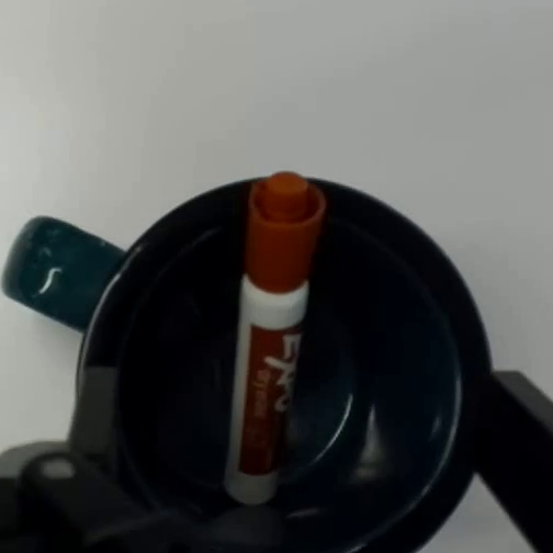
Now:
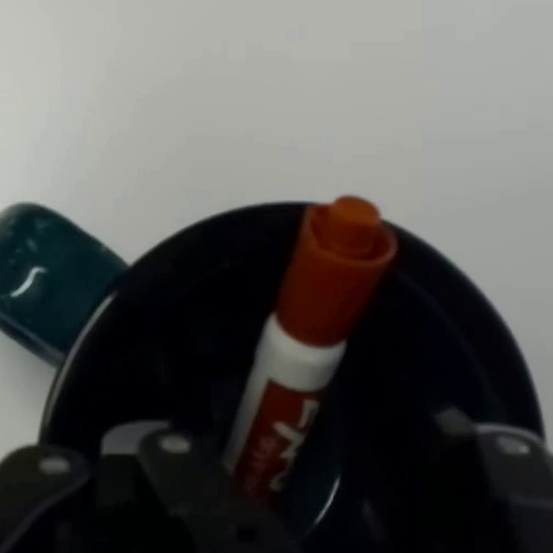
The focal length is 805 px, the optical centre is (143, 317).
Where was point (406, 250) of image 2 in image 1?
[338, 204]
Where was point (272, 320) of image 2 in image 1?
[245, 279]
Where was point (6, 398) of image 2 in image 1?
[58, 372]
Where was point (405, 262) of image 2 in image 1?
[343, 212]
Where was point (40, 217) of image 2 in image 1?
[50, 228]
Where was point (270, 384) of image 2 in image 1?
[254, 328]
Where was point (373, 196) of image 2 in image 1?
[349, 144]
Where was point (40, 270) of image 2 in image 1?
[56, 270]
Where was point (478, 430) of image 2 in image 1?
on the gripper
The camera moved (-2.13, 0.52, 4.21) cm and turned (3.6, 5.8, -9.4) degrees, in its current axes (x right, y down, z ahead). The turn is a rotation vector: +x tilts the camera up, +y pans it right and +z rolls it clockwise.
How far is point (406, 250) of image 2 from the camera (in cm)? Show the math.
In image 1: (338, 204)
Lens distortion: small
Without the rotation = (338, 204) rotated by (-3.6, -5.8, 9.4) degrees = (264, 283)
Disparity in x = 264 − 406 = -142 px
Pixels from centre = 264 − 143 = 121 px
Depth = (focal length × move right − pixels from centre × move ahead) ÷ disparity = (805 × (-2.13) − 121 × 4.21) ÷ (-142) = (-1714.65 − 509.41) ÷ (-142) = -2224.06 ÷ (-142) = 15.7 cm
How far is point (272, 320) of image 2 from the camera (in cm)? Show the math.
In image 1: (245, 279)
Lens distortion: small
Without the rotation = (245, 279) rotated by (-3.6, -5.8, 9.4) degrees = (164, 340)
Disparity in x = 164 − 272 = -108 px
Pixels from centre = 164 − 143 = 21 px
Depth = (focal length × move right − pixels from centre × move ahead) ÷ disparity = (805 × (-2.13) − 21 × 4.21) ÷ (-108) = (-1714.65 − 88.41) ÷ (-108) = -1803.06 ÷ (-108) = 16.7 cm
